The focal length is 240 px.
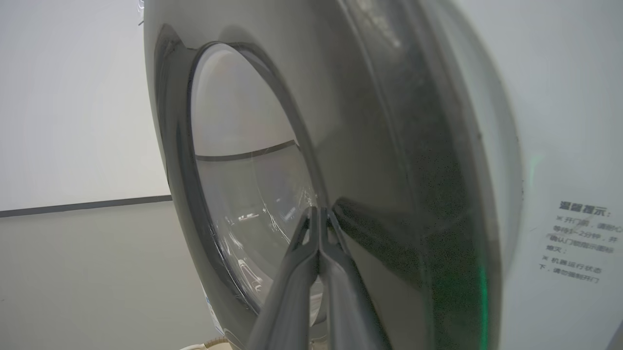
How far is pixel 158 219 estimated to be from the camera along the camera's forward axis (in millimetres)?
1119

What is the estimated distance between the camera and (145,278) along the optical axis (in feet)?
2.47

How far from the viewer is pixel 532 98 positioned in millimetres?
103

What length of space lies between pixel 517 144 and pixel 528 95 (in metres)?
0.02

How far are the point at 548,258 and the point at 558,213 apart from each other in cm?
2.5

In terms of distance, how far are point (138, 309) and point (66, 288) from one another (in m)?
0.24

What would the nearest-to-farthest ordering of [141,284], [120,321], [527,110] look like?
[527,110], [120,321], [141,284]

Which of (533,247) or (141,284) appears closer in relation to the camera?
(533,247)

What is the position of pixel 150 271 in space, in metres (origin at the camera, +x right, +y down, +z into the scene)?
(-0.541, 0.328, 0.783)

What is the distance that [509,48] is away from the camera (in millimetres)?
103

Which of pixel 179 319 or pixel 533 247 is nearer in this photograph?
pixel 533 247

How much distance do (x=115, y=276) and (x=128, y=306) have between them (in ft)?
0.60

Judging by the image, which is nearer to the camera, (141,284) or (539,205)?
(539,205)

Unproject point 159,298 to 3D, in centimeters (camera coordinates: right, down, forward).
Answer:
(-43.9, 36.0, 67.4)

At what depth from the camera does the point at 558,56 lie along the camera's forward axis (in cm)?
9.3

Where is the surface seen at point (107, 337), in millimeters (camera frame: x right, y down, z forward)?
(-507, 406, 561)

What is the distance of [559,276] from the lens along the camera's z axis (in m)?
0.11

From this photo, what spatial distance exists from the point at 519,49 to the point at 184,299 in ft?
2.74

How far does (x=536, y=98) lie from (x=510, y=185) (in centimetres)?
4.4

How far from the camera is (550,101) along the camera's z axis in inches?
3.90

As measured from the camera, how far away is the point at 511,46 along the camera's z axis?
102mm

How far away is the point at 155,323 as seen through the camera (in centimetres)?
59.4

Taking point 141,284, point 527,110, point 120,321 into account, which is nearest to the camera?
point 527,110
